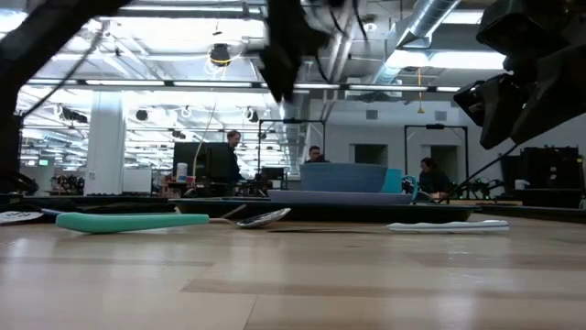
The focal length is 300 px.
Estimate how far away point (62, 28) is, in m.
0.405
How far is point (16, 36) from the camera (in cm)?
37.8
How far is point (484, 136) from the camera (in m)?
0.284
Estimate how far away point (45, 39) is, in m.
0.393
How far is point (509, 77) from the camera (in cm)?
30.9
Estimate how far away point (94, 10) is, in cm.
42.6
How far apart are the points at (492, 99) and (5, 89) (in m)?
0.586
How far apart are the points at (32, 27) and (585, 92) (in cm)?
60.3
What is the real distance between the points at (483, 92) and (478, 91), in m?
0.008
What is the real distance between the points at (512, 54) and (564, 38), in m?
0.048
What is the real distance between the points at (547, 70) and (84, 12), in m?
0.548
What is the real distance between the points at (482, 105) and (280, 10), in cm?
30.8
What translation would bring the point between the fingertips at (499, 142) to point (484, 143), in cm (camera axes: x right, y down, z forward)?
-0.5, 0.0, 1.3
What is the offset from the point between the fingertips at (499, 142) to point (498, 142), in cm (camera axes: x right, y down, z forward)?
1.0, -0.1, 1.6
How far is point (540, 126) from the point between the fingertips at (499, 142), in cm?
3.1
